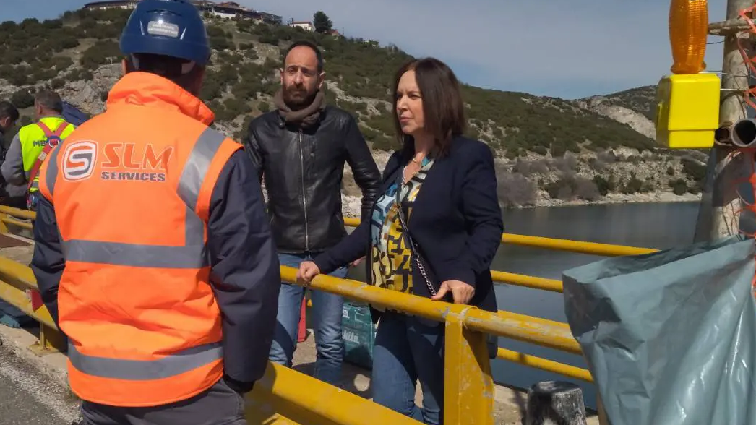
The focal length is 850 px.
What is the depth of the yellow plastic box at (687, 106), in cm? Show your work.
Edge pixels: (686, 74), (686, 149)
True span ≈ 17.6 cm
Span in the image = 149 − 74 = 75 px
Depth = focal length × true span / span in the image = 850 × 17.6 / 75 = 199.5 cm
